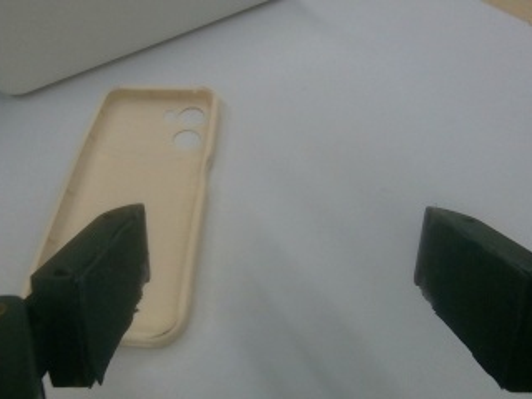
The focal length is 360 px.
Relative to the camera, the beige case located at (138, 181) sits at a depth of 0.214 m.
The camera is separated from the spot at (1, 192) by 0.209 m.
The front-to-back separation from the spot at (275, 303) back to the spot at (301, 127) is 0.063 m.
From where the picture was taken, the spot at (502, 122) is about 0.244 m away.
The camera depth at the spot at (75, 198) is 0.207 m.
The direct distance between the spot at (238, 168) and the beige case located at (138, 181) works out to 0.061 m.
The image puts the spot at (507, 134) at a depth of 0.238 m.
The distance between the lens and the spot at (238, 168) is 0.221 m.
